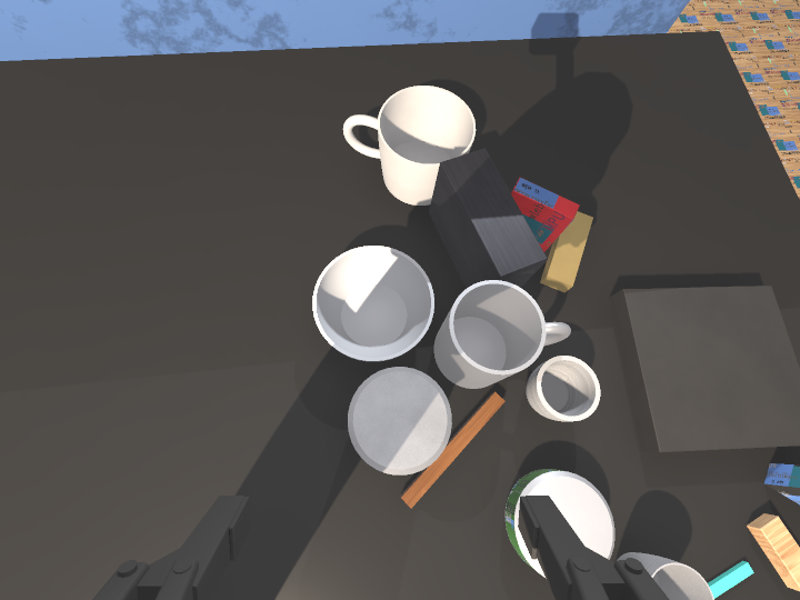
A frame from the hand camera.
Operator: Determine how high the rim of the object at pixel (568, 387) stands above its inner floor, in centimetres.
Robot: 4.3
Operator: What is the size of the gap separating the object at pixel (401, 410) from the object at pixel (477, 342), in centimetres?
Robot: 3.0
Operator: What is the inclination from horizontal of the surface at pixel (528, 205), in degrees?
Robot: 89
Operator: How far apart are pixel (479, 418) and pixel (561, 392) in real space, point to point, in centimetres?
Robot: 8.7
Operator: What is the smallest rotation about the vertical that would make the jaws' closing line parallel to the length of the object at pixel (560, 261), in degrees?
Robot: 68
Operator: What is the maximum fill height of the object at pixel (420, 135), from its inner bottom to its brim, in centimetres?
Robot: 7.3
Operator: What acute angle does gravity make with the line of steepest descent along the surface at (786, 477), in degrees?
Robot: 0
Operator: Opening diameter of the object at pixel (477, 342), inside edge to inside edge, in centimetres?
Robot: 7.1
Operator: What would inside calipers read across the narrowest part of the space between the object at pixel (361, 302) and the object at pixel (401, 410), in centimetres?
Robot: 1.6
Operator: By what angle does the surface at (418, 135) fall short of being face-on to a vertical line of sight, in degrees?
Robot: 83
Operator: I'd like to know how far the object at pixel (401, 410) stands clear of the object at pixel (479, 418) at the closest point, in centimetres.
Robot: 1.0
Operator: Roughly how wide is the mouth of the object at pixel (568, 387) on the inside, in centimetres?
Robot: 4.8
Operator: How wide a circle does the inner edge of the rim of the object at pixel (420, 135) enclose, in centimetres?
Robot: 9.2
